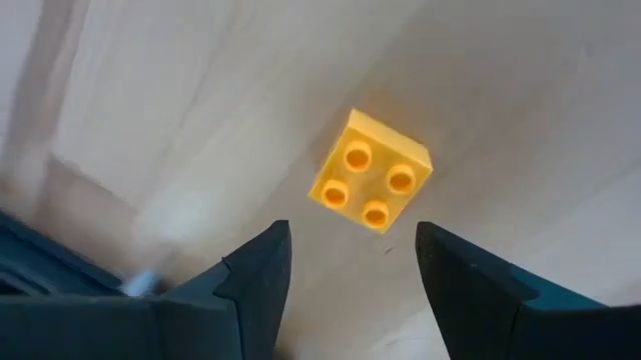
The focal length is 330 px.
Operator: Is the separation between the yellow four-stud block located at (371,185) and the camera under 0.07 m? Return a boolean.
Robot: False
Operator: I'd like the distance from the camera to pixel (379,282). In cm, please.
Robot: 16.0 cm.
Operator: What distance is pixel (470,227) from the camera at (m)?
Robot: 0.137 m.
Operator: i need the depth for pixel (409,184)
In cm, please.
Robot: 10.8 cm.
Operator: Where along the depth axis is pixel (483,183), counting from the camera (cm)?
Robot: 12.7 cm.
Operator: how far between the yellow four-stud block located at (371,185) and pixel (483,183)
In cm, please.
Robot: 4.9 cm.
